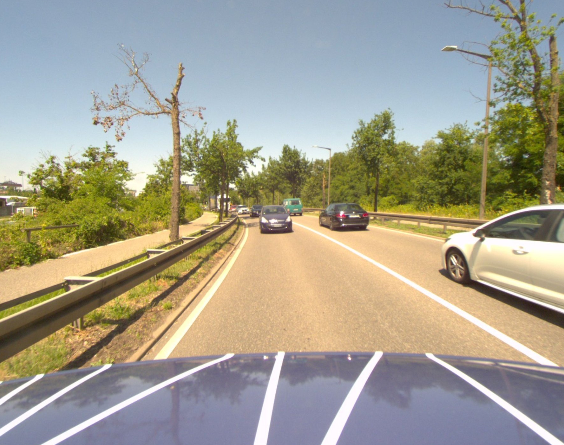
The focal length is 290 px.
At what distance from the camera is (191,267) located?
695 centimetres

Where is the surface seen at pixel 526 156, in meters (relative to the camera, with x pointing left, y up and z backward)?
(-19.13, 5.18, -22.33)

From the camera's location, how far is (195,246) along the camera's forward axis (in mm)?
6530

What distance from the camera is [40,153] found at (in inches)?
541

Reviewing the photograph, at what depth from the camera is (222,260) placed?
812 cm

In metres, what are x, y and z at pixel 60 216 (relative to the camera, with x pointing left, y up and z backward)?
(7.83, 0.23, -10.21)

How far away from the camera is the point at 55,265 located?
285 inches

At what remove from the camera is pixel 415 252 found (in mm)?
9070

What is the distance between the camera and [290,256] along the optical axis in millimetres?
9034

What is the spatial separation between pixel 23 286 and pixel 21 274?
1.10 metres

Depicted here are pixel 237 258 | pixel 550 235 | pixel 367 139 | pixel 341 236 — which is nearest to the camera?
pixel 550 235

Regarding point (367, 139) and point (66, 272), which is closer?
point (66, 272)

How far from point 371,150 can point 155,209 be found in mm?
14300

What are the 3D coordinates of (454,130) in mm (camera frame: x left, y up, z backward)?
(-18512, 9881, -30500)

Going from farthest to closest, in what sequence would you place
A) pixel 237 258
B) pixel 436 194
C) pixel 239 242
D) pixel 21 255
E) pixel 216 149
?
pixel 436 194
pixel 216 149
pixel 239 242
pixel 237 258
pixel 21 255

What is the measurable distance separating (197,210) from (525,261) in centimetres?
2921

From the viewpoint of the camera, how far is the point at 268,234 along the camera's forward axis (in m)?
15.5

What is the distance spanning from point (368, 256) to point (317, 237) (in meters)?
4.83

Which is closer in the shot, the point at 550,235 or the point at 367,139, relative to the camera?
the point at 550,235

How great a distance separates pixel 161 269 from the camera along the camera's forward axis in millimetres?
4838

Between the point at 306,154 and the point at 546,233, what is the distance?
1597 inches

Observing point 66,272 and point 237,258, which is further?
point 237,258

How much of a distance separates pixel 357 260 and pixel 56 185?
1503 centimetres
